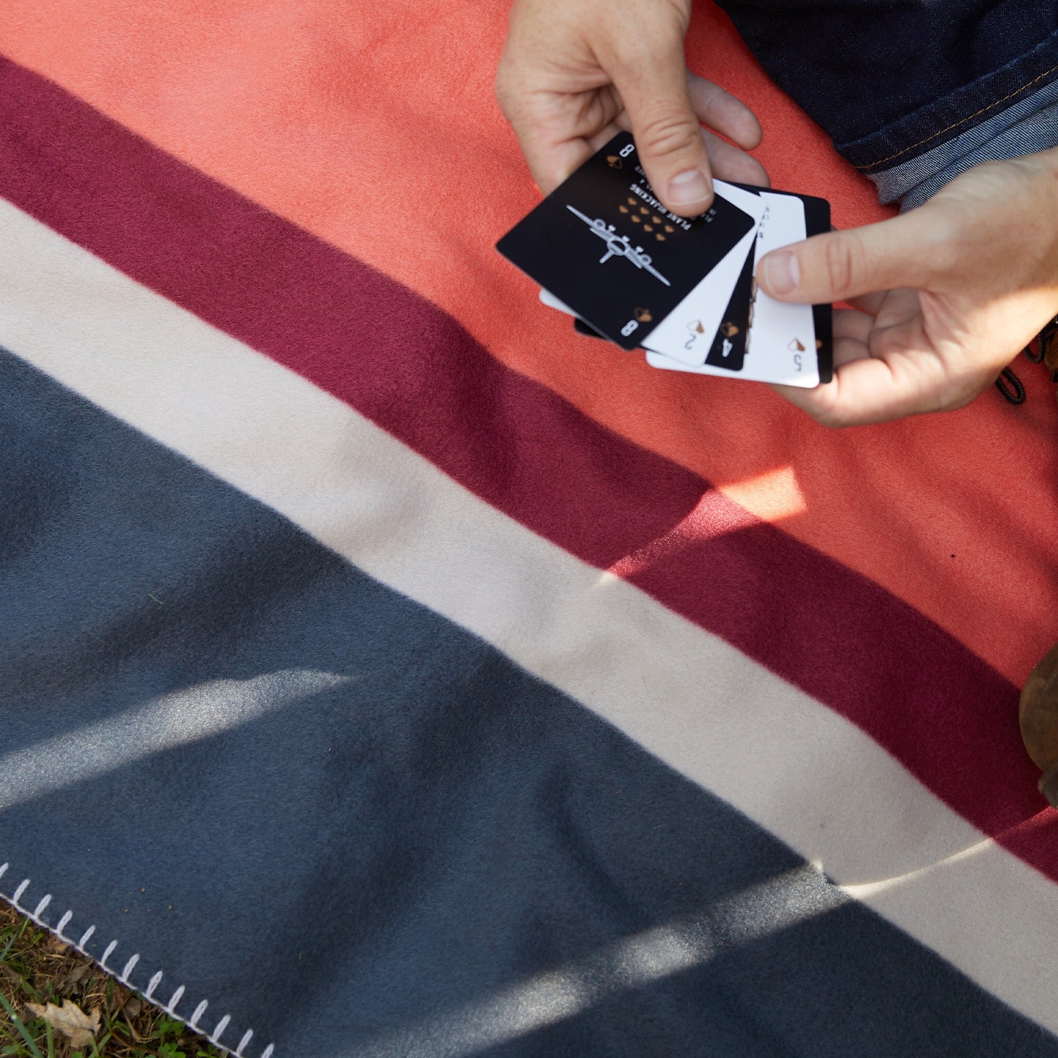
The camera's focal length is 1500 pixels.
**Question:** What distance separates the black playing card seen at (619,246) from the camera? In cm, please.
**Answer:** About 59.3 centimeters from the camera.

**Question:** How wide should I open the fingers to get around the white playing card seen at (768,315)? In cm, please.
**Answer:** 6.7 centimeters wide.

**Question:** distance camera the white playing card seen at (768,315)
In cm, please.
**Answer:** I'd estimate 59.8 centimeters.

